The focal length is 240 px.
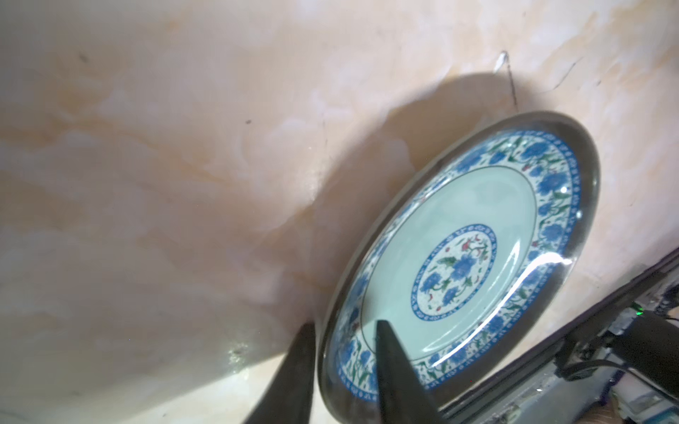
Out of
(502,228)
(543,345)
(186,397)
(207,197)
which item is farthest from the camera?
(543,345)

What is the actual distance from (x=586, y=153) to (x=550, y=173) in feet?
0.05

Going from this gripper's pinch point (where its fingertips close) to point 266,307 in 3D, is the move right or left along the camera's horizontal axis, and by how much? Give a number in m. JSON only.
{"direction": "left", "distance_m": 0.026}

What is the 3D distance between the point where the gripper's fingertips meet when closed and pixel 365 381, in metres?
0.03

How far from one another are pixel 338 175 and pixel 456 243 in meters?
0.06

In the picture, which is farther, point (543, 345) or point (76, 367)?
point (543, 345)

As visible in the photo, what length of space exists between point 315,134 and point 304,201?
0.76 inches

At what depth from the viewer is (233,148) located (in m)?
0.06

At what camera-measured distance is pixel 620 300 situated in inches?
10.87

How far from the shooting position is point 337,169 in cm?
7.4

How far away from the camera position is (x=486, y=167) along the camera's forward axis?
0.291 feet

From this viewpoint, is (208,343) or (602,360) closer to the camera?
(208,343)

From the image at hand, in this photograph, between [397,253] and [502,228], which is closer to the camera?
[397,253]

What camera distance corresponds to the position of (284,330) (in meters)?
0.09

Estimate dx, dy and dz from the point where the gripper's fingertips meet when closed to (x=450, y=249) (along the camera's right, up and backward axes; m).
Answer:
(0.048, 0.032, -0.009)

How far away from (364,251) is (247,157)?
4.2 centimetres

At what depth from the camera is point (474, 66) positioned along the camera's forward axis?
3.17 inches

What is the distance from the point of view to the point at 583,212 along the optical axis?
0.12 metres

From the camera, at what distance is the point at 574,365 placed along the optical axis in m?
0.26

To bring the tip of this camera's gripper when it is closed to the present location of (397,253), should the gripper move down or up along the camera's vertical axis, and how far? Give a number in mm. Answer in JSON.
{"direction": "up", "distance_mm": 33}

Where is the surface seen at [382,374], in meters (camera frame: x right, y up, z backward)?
(0.014, -0.054, -0.080)

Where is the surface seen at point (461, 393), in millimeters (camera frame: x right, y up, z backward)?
(70, -104, -139)

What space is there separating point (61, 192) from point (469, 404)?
0.29 metres

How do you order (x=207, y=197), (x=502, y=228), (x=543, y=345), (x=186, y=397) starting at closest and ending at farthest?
(x=207, y=197)
(x=186, y=397)
(x=502, y=228)
(x=543, y=345)

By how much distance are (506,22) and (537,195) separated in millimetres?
69

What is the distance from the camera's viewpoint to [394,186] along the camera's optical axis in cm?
8.6

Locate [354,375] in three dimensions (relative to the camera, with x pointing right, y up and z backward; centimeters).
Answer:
(0.6, -6.8, -10.1)
